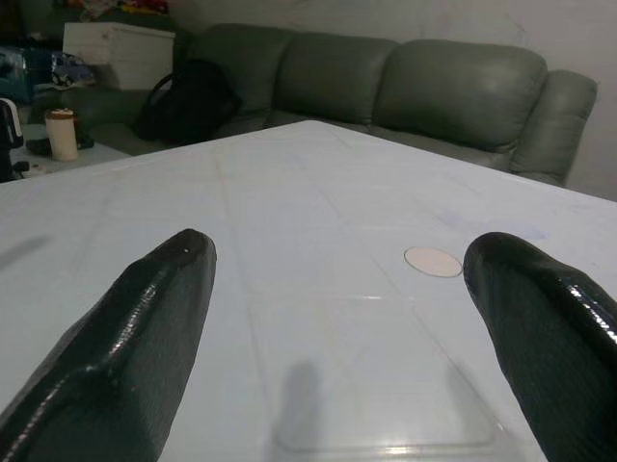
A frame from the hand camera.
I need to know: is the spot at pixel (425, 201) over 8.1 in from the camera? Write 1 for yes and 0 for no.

1

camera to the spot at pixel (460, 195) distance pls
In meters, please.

0.512 m

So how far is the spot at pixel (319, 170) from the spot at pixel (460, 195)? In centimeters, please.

18.9 cm

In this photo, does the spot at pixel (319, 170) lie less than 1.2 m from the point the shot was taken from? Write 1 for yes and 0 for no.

1

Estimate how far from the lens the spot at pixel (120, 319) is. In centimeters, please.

6.2 cm

